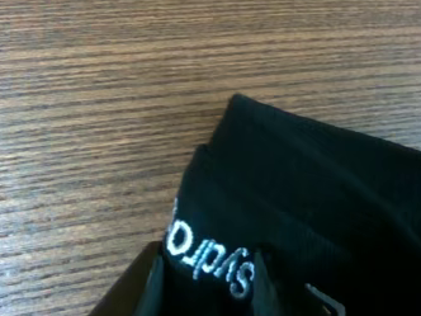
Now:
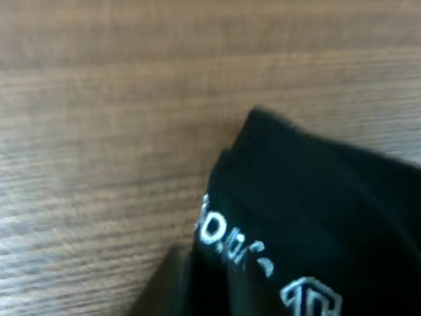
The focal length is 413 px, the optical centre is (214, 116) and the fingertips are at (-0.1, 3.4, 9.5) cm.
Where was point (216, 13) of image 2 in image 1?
out of view
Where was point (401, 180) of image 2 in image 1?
[415, 177]
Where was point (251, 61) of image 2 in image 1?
[243, 42]
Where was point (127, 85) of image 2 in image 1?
[99, 68]
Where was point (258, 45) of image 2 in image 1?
[251, 23]
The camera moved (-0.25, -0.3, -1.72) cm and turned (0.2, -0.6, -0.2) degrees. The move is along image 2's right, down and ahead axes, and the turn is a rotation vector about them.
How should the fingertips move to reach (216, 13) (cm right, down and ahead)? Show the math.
Match in image 1: out of view, so can't triangulate
Depth by eye ≈ 13.7 cm
Right of the camera = (x - centre x) × depth / focal length = (216 - 214) × 13.7 / 413 = 0.1 cm
Down from the camera = (y - centre y) × depth / focal length = (13 - 116) × 13.7 / 413 = -3.4 cm
From the fingertips = (right, down, depth) - fingertips = (0.1, -3.4, 13.7) - (-0.1, 3.4, 9.5) = (0.2, -6.8, 4.2) cm
Between the fingers? no
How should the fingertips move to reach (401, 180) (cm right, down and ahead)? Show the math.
Match in image 1: (415, 177)
Lens distortion: small
Corrected for the turn = (415, 177) rotated by (-0.2, 0.6, 0.2) degrees = (420, 180)
Parallax in x = 420 - 401 = 19 px
Pixels from centre = 420 - 214 = 206 px
Depth = (focal length × move right - pixels from centre × move ahead) / parallax = (413 × (-0.25) - 206 × (-1.72)) / 19 = (-103.25 - (-354.32)) / 19 = 251.07 / 19 = 13.2 cm
Right of the camera = (x - centre x) × depth / focal length = (401 - 214) × 13.2 / 413 = 6.0 cm
Down from the camera = (y - centre y) × depth / focal length = (180 - 116) × 13.2 / 413 = 2.0 cm
From the fingertips = (right, down, depth) - fingertips = (6.0, 2.0, 13.2) - (-0.1, 3.4, 9.5) = (6.1, -1.4, 3.7) cm
Between the fingers? no
